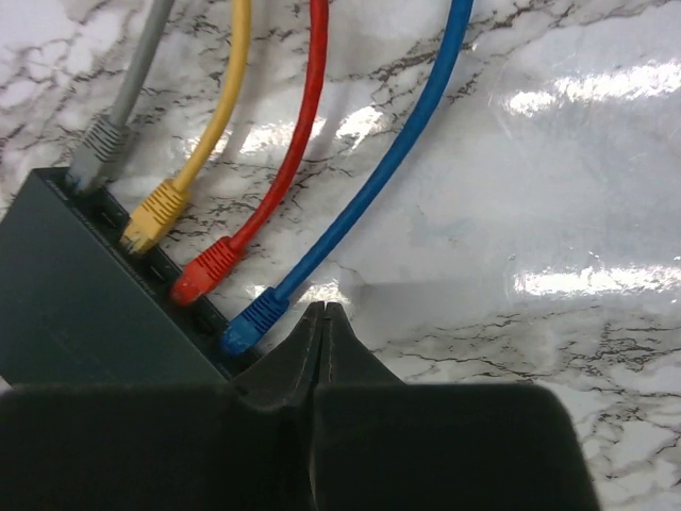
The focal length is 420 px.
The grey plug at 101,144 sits 6 in from the camera.
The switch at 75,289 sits 7 in from the camera.
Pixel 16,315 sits 7 in from the camera.
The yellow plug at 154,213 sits 6 in from the camera.
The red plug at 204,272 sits 6 in from the camera.
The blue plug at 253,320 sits 6 in from the camera.
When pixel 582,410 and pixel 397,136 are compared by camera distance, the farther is pixel 582,410.
